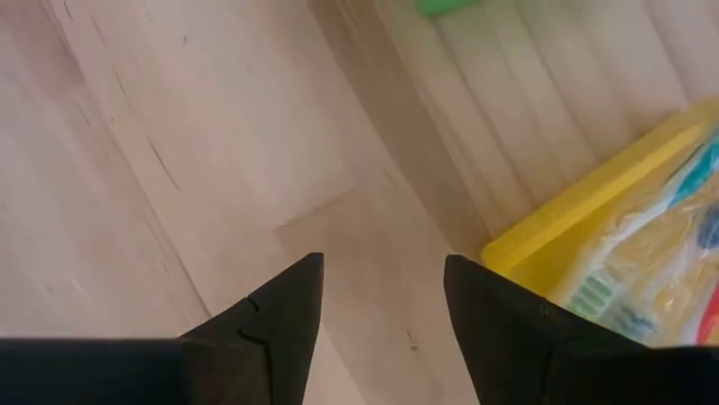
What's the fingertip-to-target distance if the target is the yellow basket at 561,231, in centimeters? 10.2
